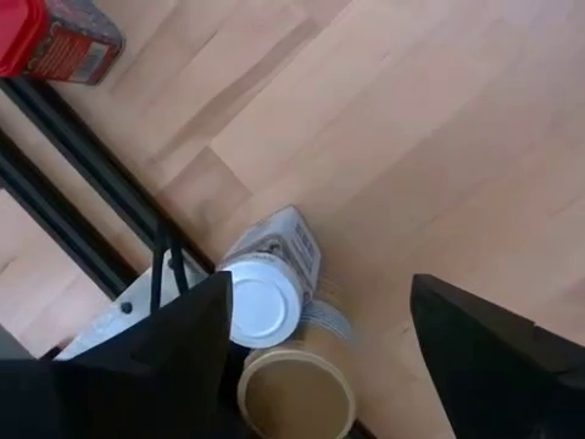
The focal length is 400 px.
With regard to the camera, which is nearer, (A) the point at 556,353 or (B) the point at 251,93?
(A) the point at 556,353

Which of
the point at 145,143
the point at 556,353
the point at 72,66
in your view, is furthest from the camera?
the point at 145,143

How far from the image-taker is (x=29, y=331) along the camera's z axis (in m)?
0.335

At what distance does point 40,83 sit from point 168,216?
5.09 inches

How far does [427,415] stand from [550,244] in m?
0.160

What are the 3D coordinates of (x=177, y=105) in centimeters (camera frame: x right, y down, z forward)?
(-8.1, -8.0, 27.5)

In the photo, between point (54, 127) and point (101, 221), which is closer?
point (54, 127)

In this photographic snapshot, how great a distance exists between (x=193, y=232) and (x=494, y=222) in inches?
8.40

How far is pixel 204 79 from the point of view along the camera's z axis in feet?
0.879

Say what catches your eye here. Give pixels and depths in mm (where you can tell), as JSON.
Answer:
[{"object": "white-lidded clear jar", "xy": [261, 303]}, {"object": "red packet", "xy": [20, 31], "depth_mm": 195}, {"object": "tan round jar", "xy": [297, 393], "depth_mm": 191}]

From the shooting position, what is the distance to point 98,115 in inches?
11.10

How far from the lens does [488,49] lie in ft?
0.807

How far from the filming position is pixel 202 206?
0.954ft

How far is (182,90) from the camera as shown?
0.271 meters

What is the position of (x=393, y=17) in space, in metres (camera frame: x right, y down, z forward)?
(0.062, -0.125, 0.247)

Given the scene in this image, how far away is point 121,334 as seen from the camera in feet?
0.223

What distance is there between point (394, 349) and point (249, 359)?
151mm

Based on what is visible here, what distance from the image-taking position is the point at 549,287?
27.9 cm
